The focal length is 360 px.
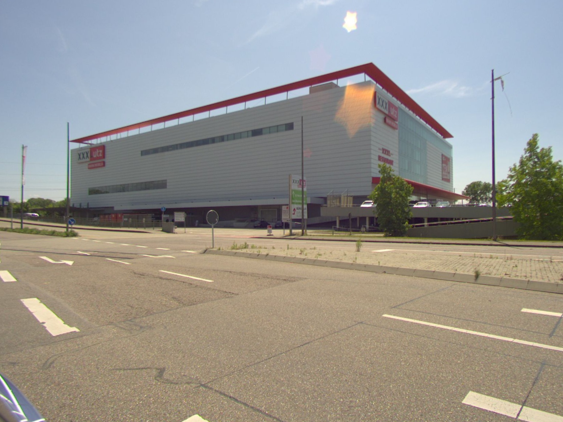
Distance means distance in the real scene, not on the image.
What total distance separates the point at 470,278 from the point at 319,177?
66895 millimetres

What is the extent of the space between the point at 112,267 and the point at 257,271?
583 centimetres

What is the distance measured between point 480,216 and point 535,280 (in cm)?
3697

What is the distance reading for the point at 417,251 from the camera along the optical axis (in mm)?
20768

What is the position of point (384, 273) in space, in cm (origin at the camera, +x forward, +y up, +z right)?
(972, -163, 278)

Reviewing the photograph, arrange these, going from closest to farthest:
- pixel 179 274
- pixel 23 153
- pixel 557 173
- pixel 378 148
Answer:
pixel 179 274 < pixel 557 173 < pixel 23 153 < pixel 378 148

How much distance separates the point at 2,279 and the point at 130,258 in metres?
7.62

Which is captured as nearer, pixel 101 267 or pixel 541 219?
pixel 101 267

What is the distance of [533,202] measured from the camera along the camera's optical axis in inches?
991

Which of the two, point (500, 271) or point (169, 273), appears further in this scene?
point (169, 273)

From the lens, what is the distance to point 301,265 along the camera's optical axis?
12086 mm

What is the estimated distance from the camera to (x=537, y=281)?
7.49 metres

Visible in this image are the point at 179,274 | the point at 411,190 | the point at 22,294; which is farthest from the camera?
the point at 411,190

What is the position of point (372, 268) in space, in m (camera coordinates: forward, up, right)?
(10.28, -1.60, 2.61)

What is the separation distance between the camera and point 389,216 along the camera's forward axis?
3148 centimetres

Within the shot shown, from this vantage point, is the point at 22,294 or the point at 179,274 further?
the point at 179,274

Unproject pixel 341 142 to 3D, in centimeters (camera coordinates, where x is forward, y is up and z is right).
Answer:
(7163, 1331, 1204)

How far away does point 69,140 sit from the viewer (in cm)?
3892

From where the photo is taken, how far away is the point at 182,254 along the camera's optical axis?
20.1m

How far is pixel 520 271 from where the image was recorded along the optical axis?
929cm

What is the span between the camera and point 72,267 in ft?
46.3

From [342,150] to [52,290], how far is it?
66.7 meters

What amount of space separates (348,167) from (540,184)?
1812 inches
